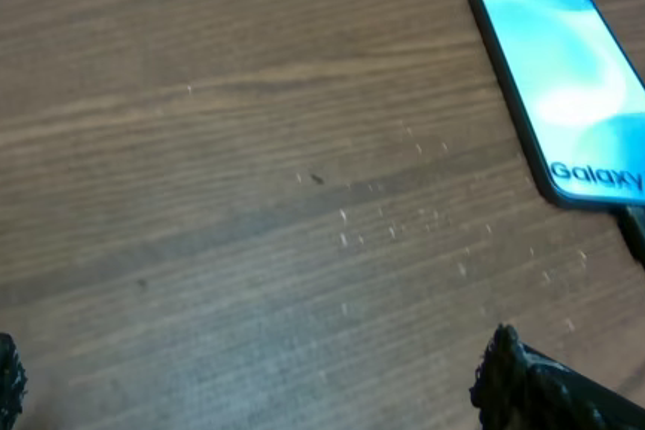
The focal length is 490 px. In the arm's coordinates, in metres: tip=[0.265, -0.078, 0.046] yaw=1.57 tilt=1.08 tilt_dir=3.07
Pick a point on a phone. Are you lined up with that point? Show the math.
Phone: at (587, 94)
Where the gripper would land if it went straight down: (231, 419)
Error right in the picture ≈ 0.171 m
Error up in the picture ≈ 0.150 m
Picture right, in the arm's axes = (cos(yaw), sin(yaw)) = (cos(1.57), sin(1.57)) = (0.001, 1.000)
Picture up, in the arm's axes = (-sin(yaw), cos(yaw)) = (-1.000, 0.001)
Move = error right * picture right + error up * picture up = 0.171 * (0.001, 1.000) + 0.150 * (-1.000, 0.001) = (-0.150, 0.171) m
Goal = tip + move = (0.265, -0.078) + (-0.150, 0.171) = (0.115, 0.093) m
Length of the move = sqrt((-0.150)^2 + 0.171^2) = 0.227 m
Lined up (within 0.02 m)? 0.227 >= 0.02, so no
